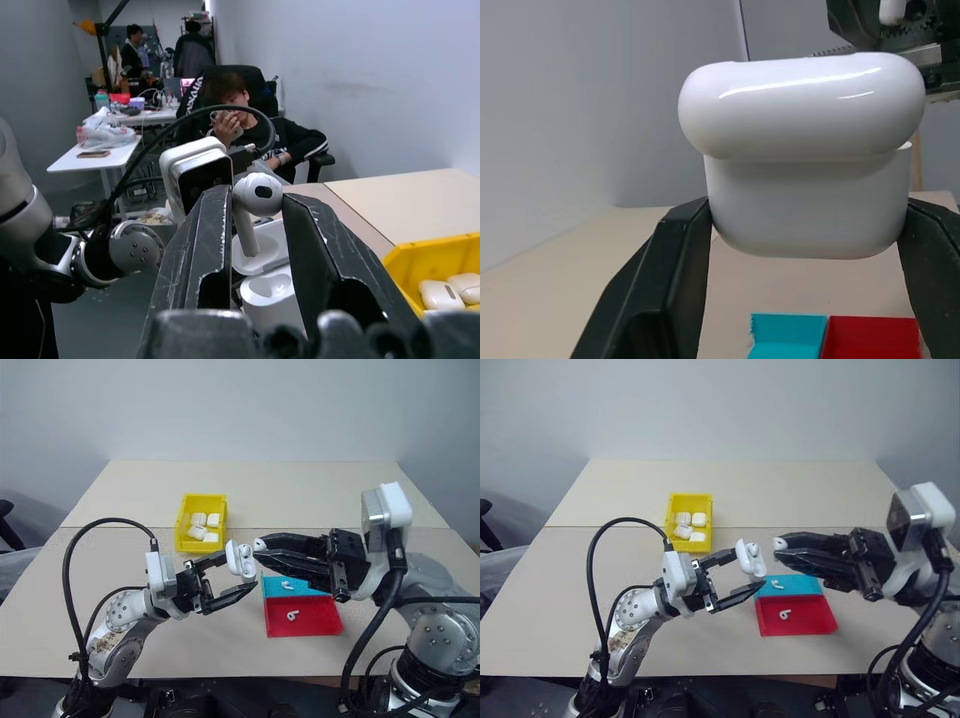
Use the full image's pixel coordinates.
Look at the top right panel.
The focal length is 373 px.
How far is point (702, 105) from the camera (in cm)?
7.1
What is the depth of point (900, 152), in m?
0.080
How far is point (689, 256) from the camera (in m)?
0.074
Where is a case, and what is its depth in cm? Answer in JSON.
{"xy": [805, 152], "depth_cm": 7.3}
